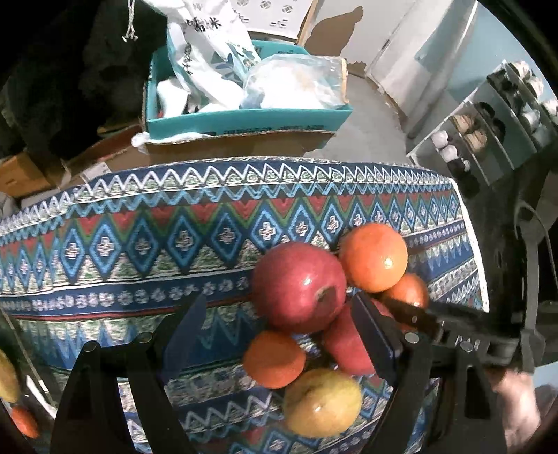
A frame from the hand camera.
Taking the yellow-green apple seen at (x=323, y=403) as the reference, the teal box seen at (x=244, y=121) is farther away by 17.4cm.
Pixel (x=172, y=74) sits 29.1cm from the camera.
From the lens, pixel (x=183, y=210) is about 16.6cm away.
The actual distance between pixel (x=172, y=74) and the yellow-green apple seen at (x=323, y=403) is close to 51.5cm.
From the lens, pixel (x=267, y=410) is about 14.1cm away.
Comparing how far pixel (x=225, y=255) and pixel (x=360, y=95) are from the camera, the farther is pixel (x=360, y=95).
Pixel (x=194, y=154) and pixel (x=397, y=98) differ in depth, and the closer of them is pixel (x=194, y=154).
